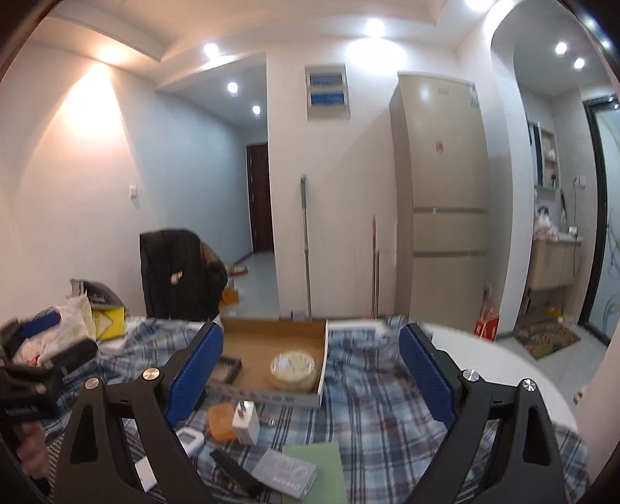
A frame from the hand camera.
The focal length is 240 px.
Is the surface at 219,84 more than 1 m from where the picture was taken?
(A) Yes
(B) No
A
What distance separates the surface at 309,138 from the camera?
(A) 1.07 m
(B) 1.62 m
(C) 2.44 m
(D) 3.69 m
B
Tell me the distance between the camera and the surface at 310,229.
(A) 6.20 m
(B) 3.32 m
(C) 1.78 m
C
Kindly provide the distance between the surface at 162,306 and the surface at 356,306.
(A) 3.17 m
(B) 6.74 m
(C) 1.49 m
C
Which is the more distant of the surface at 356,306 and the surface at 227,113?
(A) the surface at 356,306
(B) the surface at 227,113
B
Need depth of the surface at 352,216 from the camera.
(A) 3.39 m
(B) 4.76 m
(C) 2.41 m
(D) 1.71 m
D
